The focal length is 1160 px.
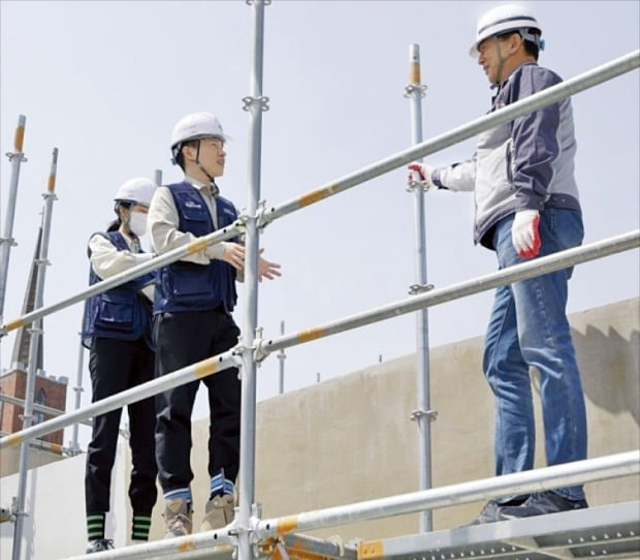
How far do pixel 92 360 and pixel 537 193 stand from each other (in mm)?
2061

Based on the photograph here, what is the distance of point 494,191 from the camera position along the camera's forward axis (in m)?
3.42

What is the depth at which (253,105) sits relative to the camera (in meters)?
3.74

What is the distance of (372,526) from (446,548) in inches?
74.1

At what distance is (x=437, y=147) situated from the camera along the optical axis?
10.1 feet

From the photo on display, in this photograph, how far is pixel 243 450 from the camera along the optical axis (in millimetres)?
3250

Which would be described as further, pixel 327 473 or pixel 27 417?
pixel 27 417

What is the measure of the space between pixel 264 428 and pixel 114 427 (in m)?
1.10

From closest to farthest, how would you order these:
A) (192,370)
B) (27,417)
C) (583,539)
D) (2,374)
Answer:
1. (583,539)
2. (192,370)
3. (27,417)
4. (2,374)

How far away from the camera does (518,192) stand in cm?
323

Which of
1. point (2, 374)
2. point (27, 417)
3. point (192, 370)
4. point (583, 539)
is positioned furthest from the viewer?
point (2, 374)

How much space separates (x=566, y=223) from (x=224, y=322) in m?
1.32

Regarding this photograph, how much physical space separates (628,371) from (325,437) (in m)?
1.52

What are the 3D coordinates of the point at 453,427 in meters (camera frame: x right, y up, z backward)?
(0.52, -0.57, -4.52)

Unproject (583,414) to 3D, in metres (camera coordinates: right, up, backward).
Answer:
(0.70, -0.36, -3.05)

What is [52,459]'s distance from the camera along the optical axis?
11758mm

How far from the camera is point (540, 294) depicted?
3184 mm

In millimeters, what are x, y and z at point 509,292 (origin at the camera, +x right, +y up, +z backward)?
(561, -38, -3430)

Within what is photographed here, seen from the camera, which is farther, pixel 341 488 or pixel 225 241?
pixel 341 488

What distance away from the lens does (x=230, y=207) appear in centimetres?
430

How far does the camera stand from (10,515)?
17.1 ft

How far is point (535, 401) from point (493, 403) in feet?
0.58

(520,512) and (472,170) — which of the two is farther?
(472,170)
